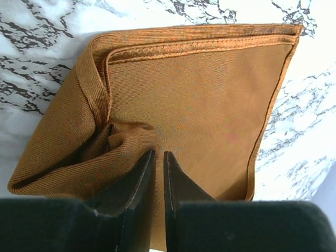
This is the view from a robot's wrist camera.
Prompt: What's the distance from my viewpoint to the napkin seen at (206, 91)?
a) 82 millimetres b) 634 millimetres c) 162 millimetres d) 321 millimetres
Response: c

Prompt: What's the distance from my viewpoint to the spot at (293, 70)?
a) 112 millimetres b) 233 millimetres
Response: b

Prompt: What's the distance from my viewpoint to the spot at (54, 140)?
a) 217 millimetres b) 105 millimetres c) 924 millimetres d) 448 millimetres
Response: b

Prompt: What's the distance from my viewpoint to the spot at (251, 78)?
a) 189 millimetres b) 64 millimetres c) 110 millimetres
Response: a

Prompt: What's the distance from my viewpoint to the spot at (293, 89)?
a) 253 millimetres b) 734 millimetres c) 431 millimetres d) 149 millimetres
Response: a

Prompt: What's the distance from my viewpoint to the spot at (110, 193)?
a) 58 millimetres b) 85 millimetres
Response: b

